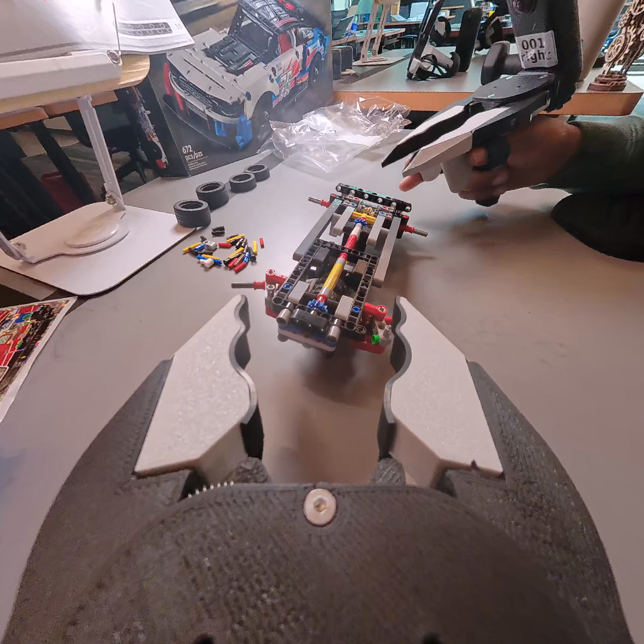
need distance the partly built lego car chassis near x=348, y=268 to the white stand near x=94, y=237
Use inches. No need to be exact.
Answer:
13 in
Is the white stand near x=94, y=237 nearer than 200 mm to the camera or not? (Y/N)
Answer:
N
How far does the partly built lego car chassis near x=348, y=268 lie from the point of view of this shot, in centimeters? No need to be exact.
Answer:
20 cm
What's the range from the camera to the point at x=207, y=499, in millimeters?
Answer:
51 mm
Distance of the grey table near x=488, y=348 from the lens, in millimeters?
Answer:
211 mm
